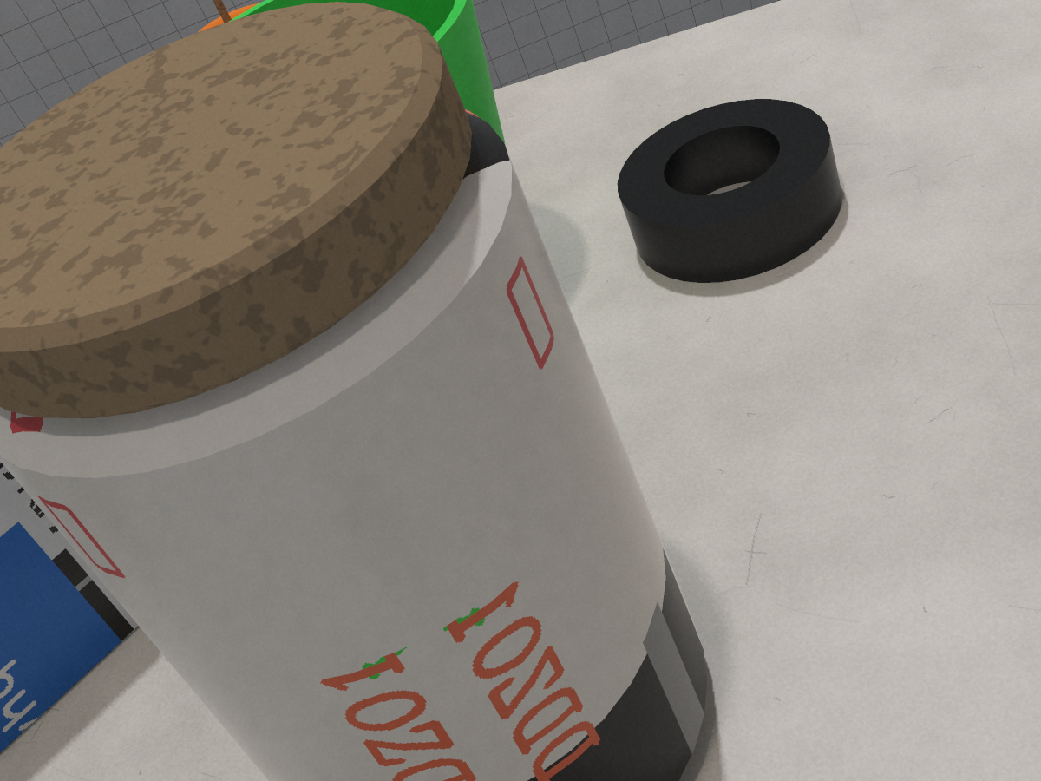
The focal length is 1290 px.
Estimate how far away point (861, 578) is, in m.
0.257
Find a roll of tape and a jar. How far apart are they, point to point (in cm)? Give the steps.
Roll of tape: pixel (740, 216), depth ≈ 32.8 cm
Jar: pixel (335, 414), depth ≈ 15.5 cm
Offset in the image plane ≈ 9.1 cm
Depth offset = 32.8 − 15.5 = 17.3 cm
Straight-line distance = √(offset in the image plane² + depth offset²) = √(9.1² + 17.3²) = 19.5 cm
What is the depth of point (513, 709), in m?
0.195
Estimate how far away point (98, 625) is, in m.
0.309
